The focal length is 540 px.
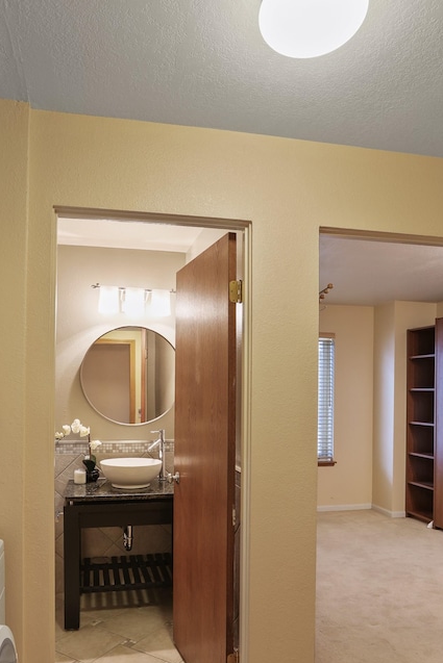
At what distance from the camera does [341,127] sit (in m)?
2.15

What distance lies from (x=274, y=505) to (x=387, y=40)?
163cm

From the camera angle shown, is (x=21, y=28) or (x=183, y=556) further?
(x=183, y=556)

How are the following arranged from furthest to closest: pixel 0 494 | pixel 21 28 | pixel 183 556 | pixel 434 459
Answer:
1. pixel 434 459
2. pixel 183 556
3. pixel 0 494
4. pixel 21 28

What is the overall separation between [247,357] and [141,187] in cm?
78

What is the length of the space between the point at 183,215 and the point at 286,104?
0.54 metres

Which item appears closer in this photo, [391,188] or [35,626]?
[35,626]

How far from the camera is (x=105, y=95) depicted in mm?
1899

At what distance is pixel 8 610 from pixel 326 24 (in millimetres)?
2040

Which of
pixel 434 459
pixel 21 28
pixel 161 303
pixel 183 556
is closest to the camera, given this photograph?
pixel 21 28

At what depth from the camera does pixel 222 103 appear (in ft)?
6.44

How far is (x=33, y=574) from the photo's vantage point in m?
1.85

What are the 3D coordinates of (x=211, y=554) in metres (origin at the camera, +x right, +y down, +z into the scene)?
(-0.05, 1.02, 2.38)

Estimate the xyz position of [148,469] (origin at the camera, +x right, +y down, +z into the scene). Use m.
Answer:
(-0.46, 0.88, 3.31)

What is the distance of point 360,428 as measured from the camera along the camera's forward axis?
645 centimetres

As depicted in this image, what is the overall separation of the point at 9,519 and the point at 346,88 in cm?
187

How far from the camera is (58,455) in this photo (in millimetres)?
3757

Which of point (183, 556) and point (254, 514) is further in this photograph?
point (183, 556)

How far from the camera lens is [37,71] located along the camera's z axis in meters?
1.74

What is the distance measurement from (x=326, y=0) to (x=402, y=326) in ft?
17.6

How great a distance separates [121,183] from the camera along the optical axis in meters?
2.06

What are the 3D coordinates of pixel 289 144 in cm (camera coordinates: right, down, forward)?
(27, -76, 225)

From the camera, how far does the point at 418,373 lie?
6310 mm
